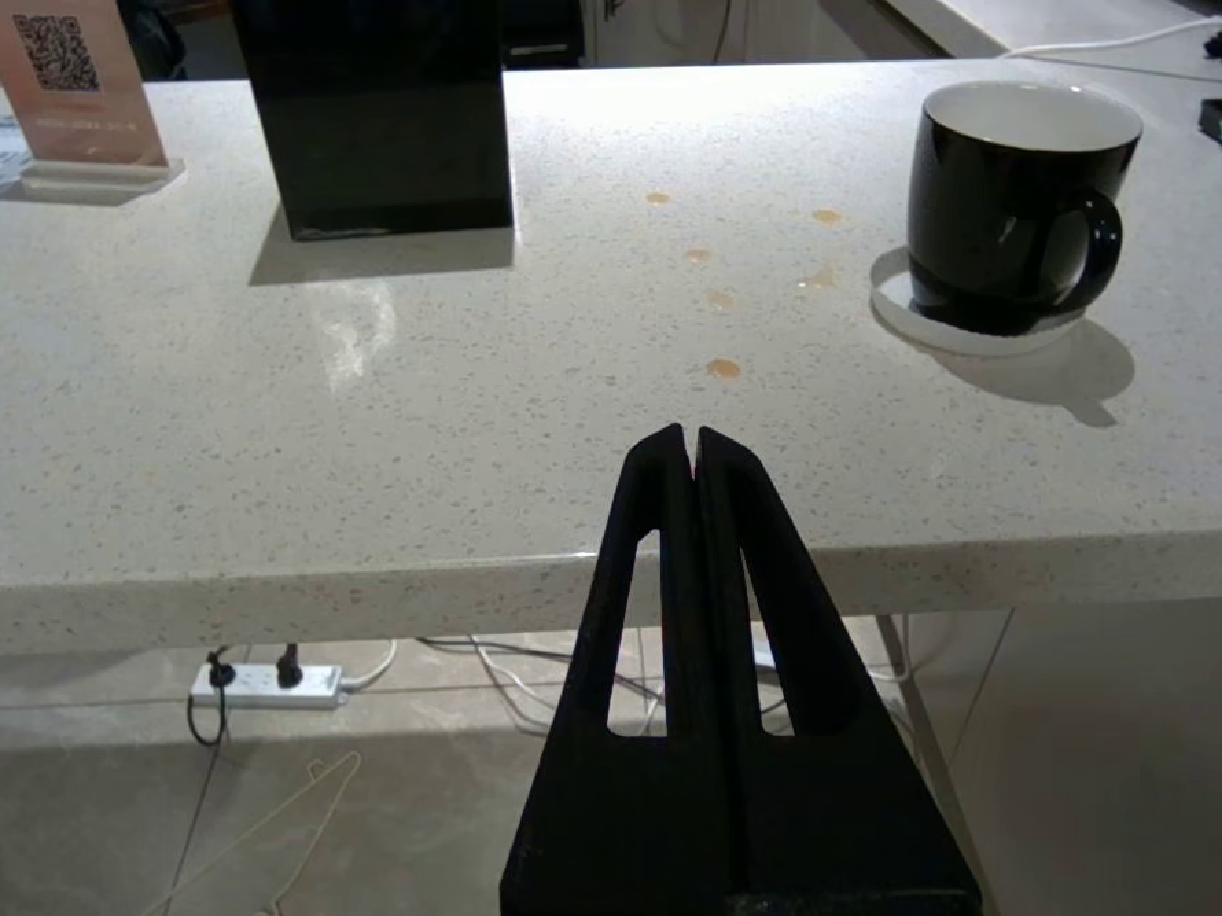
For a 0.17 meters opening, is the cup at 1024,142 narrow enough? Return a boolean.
True
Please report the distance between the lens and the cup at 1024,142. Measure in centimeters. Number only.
39
